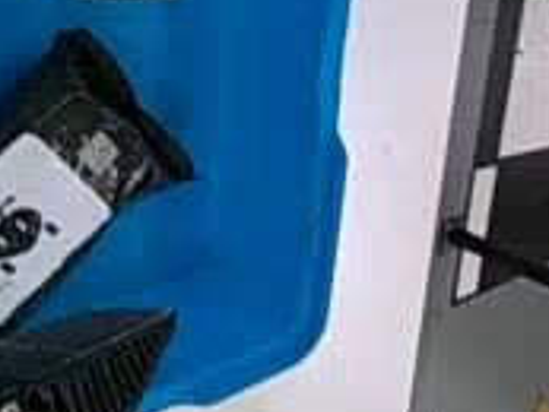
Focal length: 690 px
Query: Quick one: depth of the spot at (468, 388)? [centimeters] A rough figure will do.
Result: 225
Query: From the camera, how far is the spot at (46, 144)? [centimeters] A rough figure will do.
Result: 29
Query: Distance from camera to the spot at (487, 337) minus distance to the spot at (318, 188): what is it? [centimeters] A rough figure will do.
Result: 188
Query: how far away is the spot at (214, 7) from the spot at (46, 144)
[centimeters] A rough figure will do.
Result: 12
